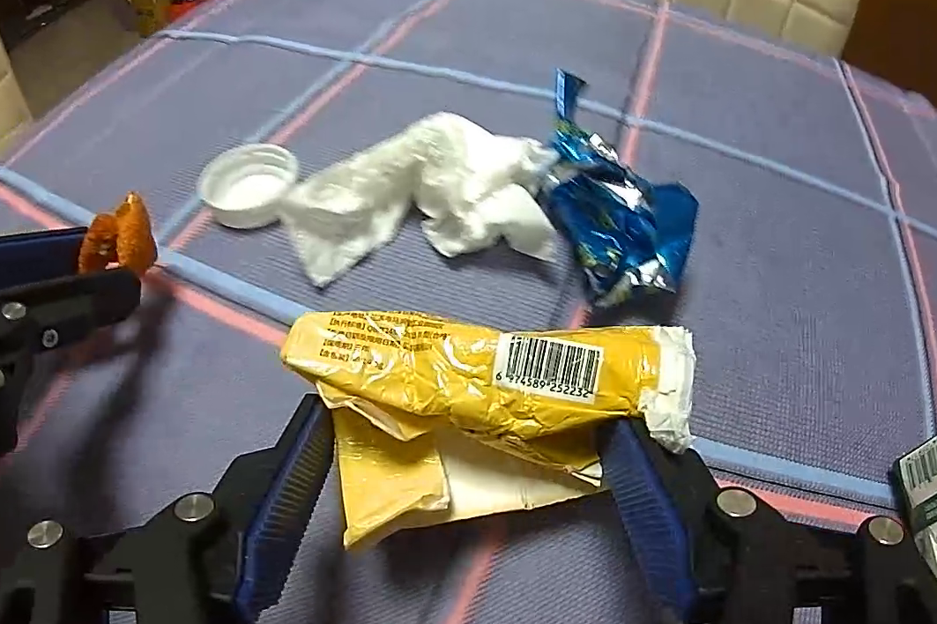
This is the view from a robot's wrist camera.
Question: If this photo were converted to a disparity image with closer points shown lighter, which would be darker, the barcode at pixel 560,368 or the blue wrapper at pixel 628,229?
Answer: the blue wrapper

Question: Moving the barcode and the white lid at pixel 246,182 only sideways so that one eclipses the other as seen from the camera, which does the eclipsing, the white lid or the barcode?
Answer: the barcode

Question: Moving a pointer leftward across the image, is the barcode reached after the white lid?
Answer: no

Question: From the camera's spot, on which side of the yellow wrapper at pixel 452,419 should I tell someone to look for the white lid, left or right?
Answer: left

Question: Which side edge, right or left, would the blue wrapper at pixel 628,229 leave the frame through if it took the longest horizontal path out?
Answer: left

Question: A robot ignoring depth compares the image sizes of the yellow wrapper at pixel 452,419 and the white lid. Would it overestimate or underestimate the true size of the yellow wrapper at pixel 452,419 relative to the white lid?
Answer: overestimate

